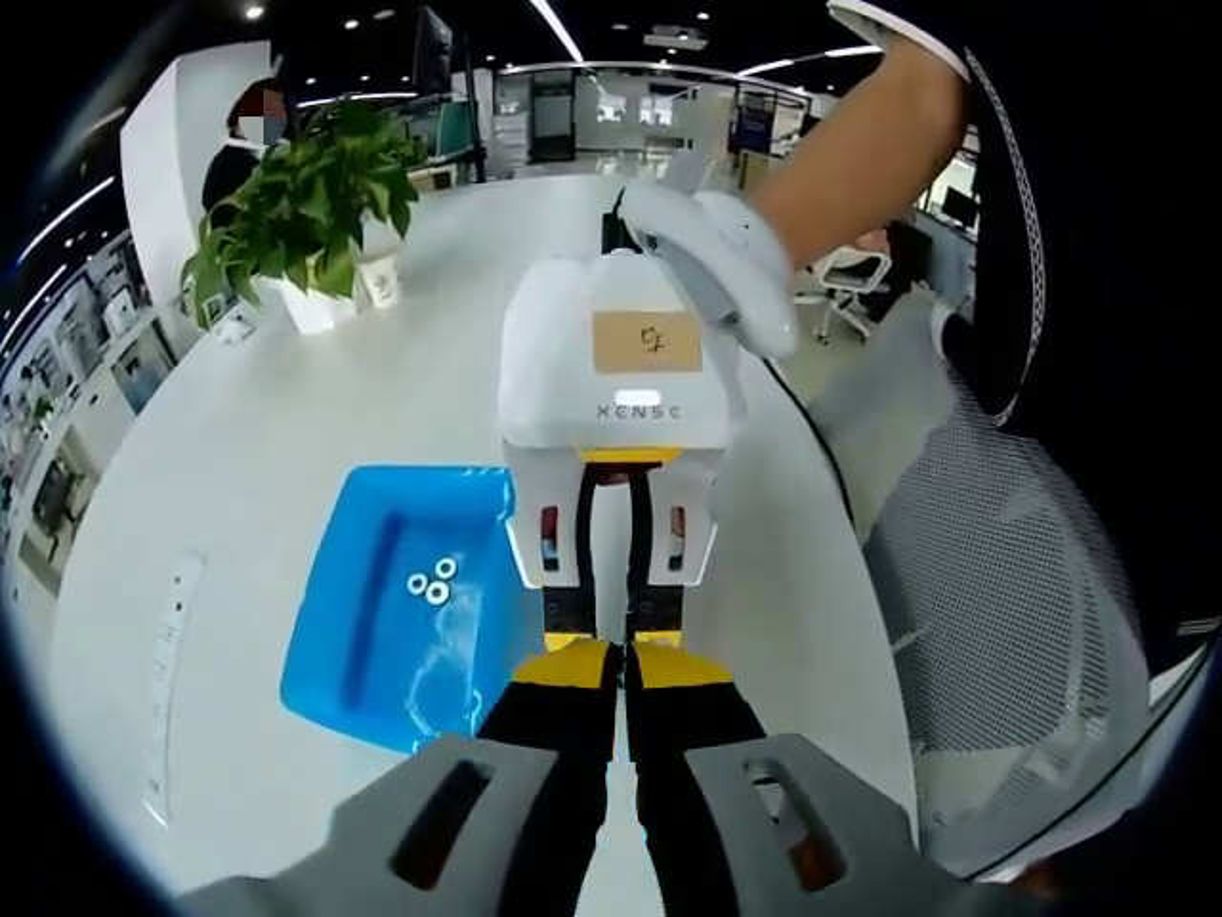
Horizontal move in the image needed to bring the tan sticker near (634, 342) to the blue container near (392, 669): left.
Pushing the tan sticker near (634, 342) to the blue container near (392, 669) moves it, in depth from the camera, farther
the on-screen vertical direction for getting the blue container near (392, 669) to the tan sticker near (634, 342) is up
